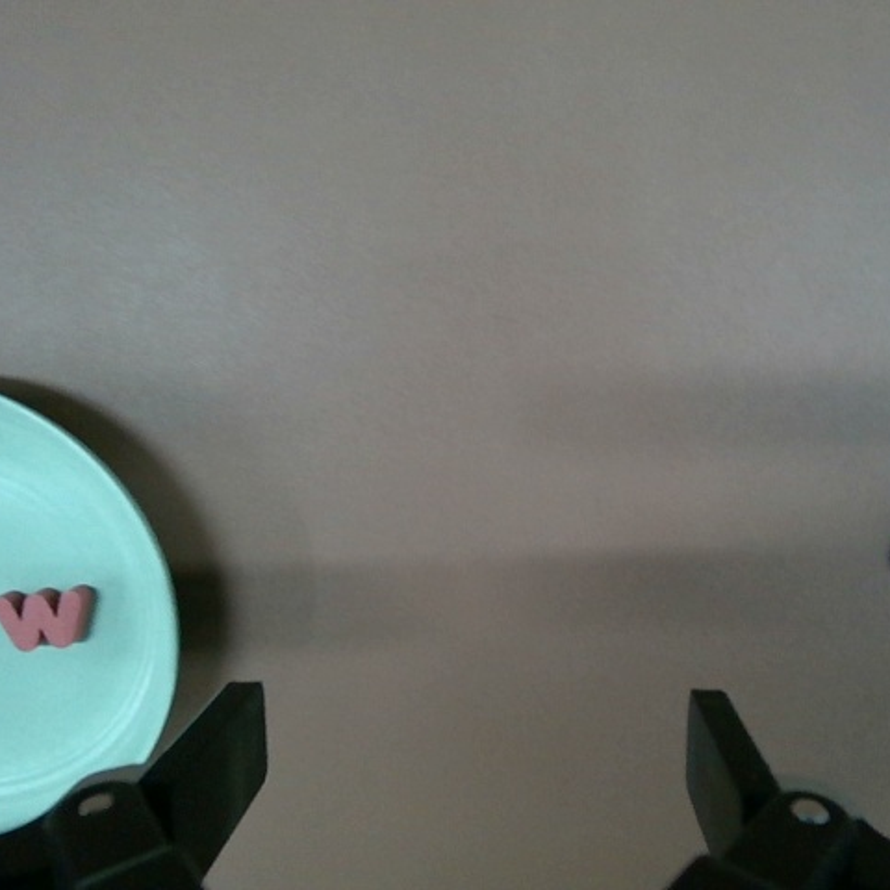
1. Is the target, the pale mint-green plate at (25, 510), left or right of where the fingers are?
left
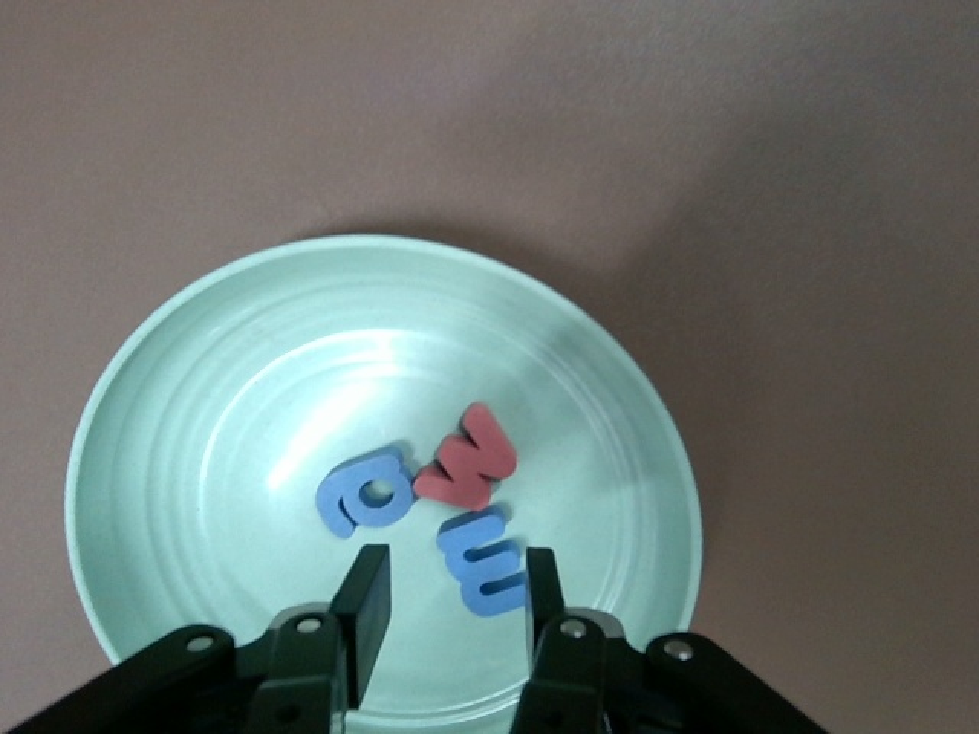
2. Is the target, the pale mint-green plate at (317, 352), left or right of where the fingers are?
left
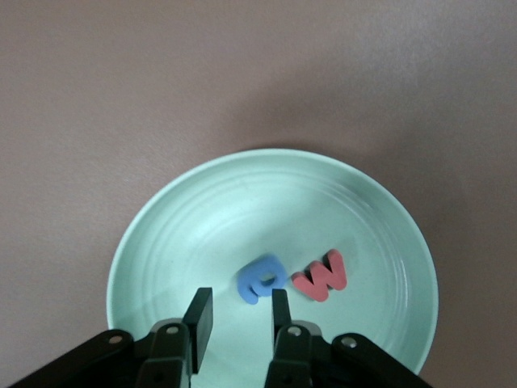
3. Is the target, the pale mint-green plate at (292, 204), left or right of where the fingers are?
right
